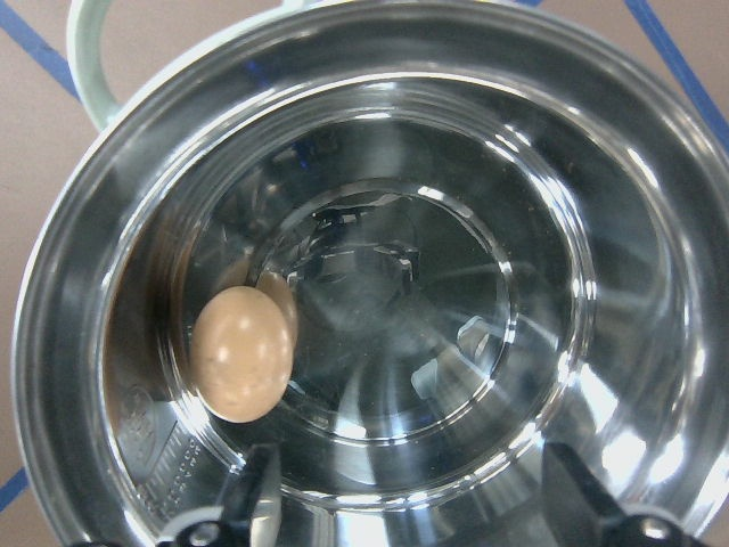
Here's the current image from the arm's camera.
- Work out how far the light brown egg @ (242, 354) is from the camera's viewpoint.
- 228 mm
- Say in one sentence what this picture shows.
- A brown egg sits inside a shiny metal pot, seen from above with dark gripper fingers at the bottom edge.
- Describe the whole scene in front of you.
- You are looking down into a shiny, round metal pot with a single light brown egg resting on the left side of its bottom. A pale green handle shows outside the rim at the upper left, and the pot stands on a brownish surface marked with strips of blue tape. The dark tips of your gripper are visible along the bottom edge.
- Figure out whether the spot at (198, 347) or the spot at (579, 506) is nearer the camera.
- The spot at (579, 506)
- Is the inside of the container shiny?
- Yes, its metal interior is shiny and reflective.
